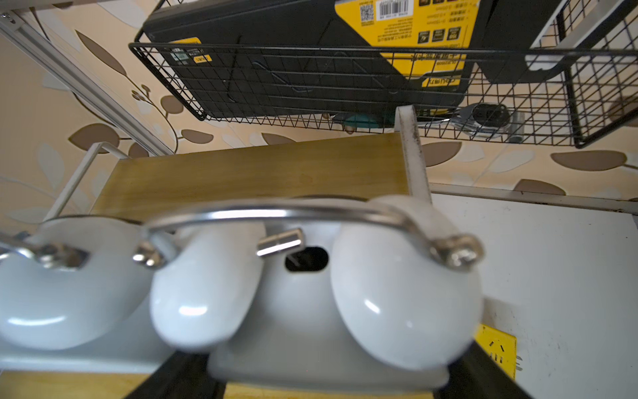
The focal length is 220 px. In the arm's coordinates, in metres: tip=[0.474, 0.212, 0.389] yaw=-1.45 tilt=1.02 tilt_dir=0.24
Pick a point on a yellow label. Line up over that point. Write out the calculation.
Yellow label: at (426, 24)
Going straight down, the gripper lands at: (362, 337)
Gap right in the image ~ 0.066 m
Gap up in the image ~ 0.145 m
Image right, in the arm's axes = (cos(yaw), sin(yaw)) = (cos(-1.45), sin(-1.45)) = (0.121, -0.993)
Image up, in the arm's axes = (-sin(yaw), cos(yaw)) = (0.993, 0.121)
Move = gap right * image right + gap up * image up = 0.066 * (0.121, -0.993) + 0.145 * (0.993, 0.121) = (0.152, -0.048) m
Goal = tip + move = (0.474, 0.212) + (0.152, -0.048) = (0.626, 0.164) m
Length of the move = sqrt(0.152**2 + (-0.048)**2) = 0.159 m
Lined up already (within 0.02 m)? 0.159 >= 0.02, so no
